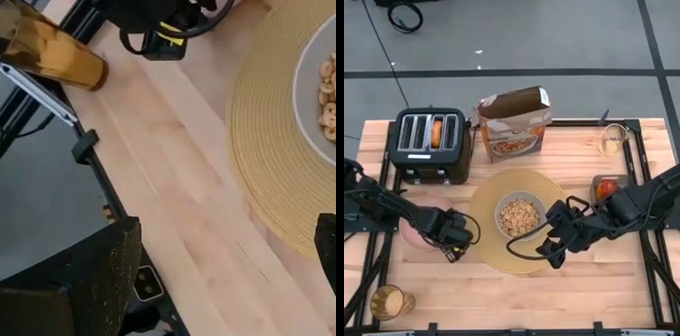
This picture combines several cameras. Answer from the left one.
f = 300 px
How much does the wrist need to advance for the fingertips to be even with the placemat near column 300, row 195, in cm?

20.7 cm

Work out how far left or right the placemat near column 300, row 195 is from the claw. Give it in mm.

94 mm to the right

